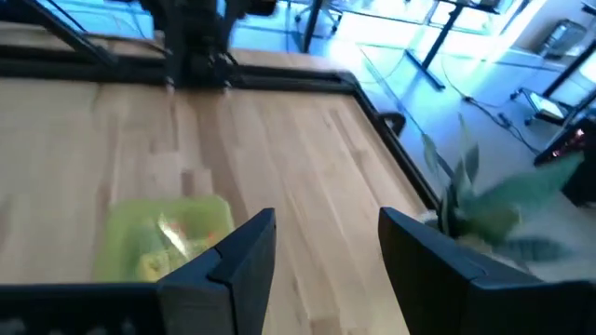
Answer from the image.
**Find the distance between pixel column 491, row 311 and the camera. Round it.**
5 centimetres

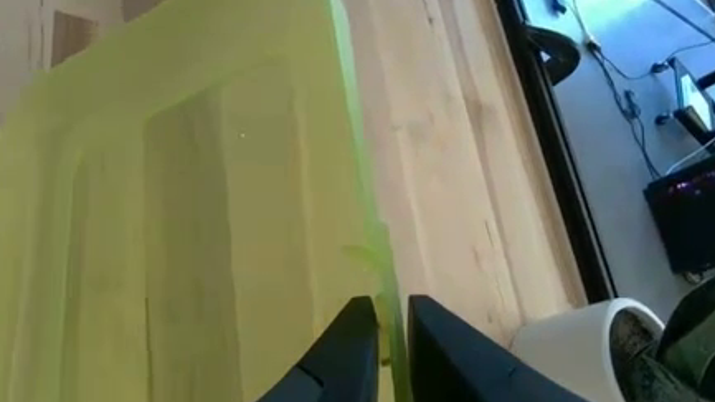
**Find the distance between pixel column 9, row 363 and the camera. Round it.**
20 centimetres

